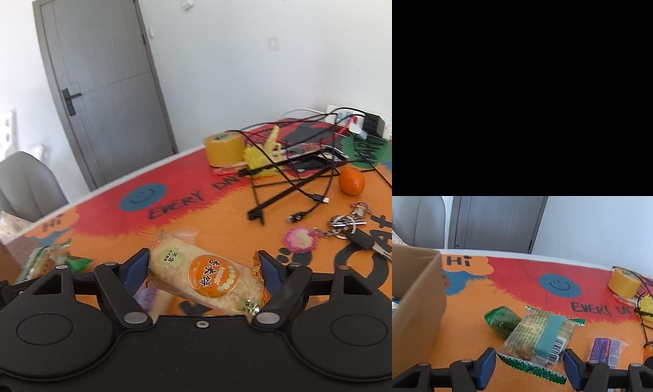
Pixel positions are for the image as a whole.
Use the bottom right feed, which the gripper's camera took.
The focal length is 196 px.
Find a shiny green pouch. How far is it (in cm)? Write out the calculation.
Position in the image: (501, 320)
Edge pixels: (493, 329), (510, 309)
Size in pixels = √((510 - 493)² + (329 - 309)²) = 26 px
Physical size ≈ 3.3 cm
Depth = focal length · physical size / size in pixels = 196 · 3.3 / 26 = 24.9 cm
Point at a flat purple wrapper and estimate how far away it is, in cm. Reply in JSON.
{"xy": [606, 351], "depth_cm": 23.5}
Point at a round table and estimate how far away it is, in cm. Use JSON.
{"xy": [469, 354], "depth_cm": 21.9}
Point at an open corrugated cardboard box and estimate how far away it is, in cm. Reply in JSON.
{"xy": [409, 319], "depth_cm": 12.8}
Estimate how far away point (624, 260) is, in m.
0.903
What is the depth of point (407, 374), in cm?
8.0
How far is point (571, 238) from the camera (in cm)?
135.3
